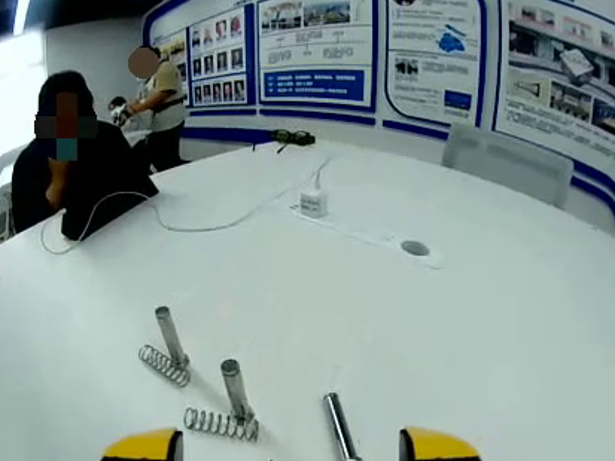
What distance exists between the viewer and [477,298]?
12.51 inches

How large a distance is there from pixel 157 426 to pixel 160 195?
529 mm

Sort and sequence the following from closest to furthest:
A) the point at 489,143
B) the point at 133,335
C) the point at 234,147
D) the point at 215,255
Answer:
1. the point at 133,335
2. the point at 215,255
3. the point at 489,143
4. the point at 234,147

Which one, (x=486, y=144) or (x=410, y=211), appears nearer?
(x=410, y=211)

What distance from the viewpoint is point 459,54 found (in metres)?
1.61

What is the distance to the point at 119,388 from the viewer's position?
196 millimetres

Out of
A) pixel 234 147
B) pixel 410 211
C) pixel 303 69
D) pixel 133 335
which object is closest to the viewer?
pixel 133 335

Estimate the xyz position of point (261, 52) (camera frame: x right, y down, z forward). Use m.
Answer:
(-0.398, -1.686, 2.572)

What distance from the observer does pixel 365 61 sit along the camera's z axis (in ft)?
6.72

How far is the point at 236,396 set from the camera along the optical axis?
0.556 ft

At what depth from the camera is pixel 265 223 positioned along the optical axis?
0.47m

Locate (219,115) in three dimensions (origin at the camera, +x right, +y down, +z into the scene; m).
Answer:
(-0.951, -1.324, 3.257)

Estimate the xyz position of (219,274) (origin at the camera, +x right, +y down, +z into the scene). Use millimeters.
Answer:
(-101, 49, 348)

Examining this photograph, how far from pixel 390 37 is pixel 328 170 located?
5.679ft

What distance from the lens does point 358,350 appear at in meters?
0.25

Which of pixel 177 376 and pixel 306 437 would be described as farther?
pixel 177 376

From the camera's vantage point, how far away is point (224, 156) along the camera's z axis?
91.5cm

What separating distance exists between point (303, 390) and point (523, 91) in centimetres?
206.1

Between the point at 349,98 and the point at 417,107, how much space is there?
1.814ft

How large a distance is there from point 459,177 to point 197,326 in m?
0.80

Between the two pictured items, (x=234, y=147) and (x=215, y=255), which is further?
(x=234, y=147)

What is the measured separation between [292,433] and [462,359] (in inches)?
6.42

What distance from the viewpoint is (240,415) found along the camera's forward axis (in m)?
0.18
